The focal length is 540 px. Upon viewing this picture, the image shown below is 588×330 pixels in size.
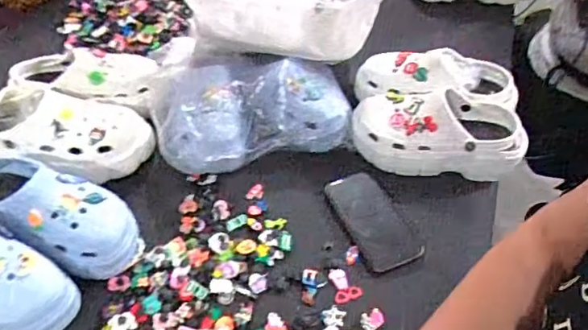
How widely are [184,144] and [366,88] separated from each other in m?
0.318

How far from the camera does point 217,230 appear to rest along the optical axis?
2.466 feet

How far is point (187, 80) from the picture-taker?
2.527ft

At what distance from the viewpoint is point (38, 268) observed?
637 millimetres

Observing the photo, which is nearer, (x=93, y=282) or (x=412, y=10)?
(x=93, y=282)

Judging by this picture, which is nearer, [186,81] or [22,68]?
[186,81]

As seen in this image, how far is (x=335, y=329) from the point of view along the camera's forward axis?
0.661m

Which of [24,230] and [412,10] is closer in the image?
[24,230]

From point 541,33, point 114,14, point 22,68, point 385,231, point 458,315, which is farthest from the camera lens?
point 541,33

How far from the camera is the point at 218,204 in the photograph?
78.0 centimetres

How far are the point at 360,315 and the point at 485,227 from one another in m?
0.226

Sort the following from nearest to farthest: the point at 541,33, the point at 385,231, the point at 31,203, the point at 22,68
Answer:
the point at 31,203, the point at 385,231, the point at 22,68, the point at 541,33

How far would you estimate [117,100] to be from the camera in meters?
0.850

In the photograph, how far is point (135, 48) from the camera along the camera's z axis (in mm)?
1003

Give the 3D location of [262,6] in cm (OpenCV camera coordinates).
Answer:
(-4.6, -23.7, 80.2)

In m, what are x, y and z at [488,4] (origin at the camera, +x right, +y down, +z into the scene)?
(0.419, -0.346, 1.157)

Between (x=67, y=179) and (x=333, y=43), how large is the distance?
45.0cm

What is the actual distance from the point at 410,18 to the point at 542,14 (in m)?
0.351

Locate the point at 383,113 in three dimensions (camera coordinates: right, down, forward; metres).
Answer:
(0.135, -0.077, 0.807)

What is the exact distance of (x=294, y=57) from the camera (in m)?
0.835

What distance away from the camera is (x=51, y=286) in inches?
25.04

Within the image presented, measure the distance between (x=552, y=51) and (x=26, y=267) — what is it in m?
1.129

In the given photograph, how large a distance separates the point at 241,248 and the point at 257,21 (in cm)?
33.5
